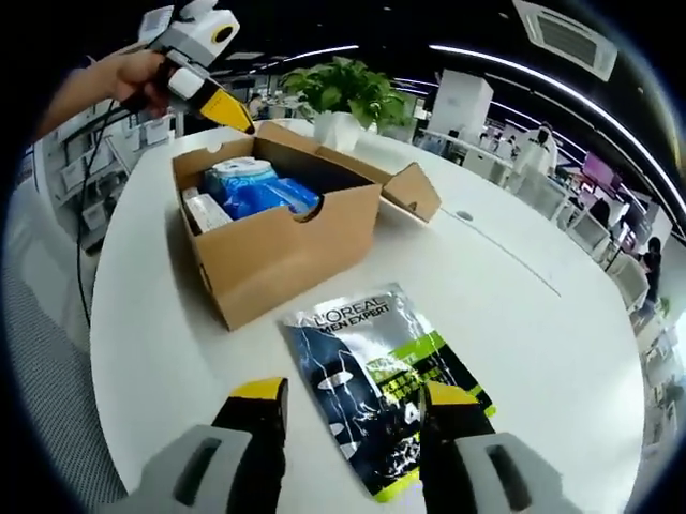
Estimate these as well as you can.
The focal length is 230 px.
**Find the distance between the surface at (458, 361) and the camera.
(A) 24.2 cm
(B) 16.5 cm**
B

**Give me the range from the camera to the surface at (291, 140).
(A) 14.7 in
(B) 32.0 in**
A

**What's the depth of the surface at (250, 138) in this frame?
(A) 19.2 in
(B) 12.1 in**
B

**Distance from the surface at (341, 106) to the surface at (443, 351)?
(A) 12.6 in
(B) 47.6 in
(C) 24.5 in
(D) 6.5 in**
C

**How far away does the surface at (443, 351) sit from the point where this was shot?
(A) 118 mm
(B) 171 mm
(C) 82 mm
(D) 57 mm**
B

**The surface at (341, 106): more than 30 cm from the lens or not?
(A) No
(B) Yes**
B

